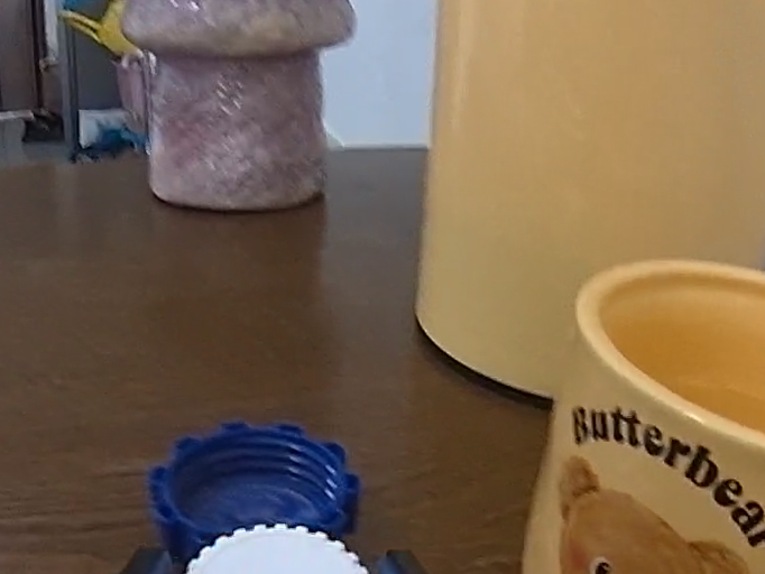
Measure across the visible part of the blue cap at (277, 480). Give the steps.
Real size: about 5.3 cm
Edges: (149, 502), (351, 469)
Apparent size = sqrt((351 - 149)^2 + (502 - 469)^2) = 205 px
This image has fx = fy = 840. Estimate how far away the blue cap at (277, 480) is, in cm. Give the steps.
Depth = focal length * real size / apparent size = 840 * 5.3 / 205 = 21.7 cm
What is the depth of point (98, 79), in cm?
288.6
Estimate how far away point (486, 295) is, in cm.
29.3
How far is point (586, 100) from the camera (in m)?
0.242
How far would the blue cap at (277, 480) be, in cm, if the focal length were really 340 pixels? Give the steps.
Depth = focal length * real size / apparent size = 340 * 5.3 / 205 = 8.8 cm
